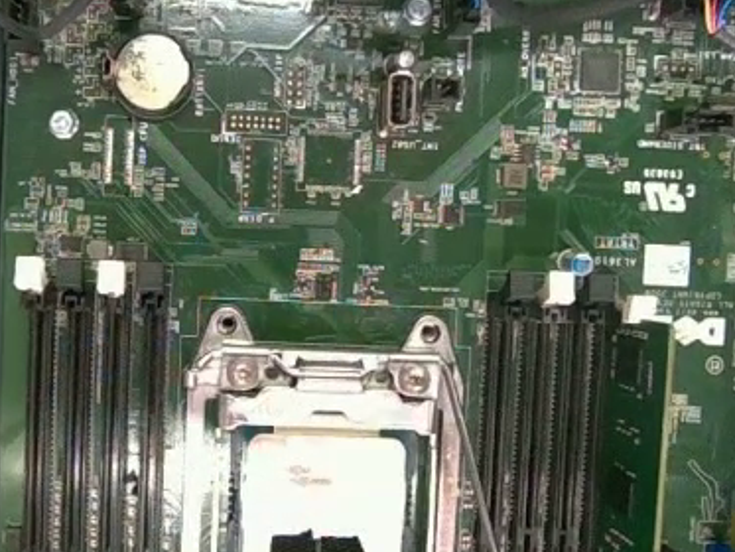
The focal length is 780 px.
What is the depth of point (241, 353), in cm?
21.4
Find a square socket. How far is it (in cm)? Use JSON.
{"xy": [324, 371], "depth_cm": 21.4}
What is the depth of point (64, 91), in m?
0.214
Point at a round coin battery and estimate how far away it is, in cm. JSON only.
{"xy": [152, 77], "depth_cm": 20.9}
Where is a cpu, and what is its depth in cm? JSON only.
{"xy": [324, 485], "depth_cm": 21.2}
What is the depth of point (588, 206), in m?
0.221
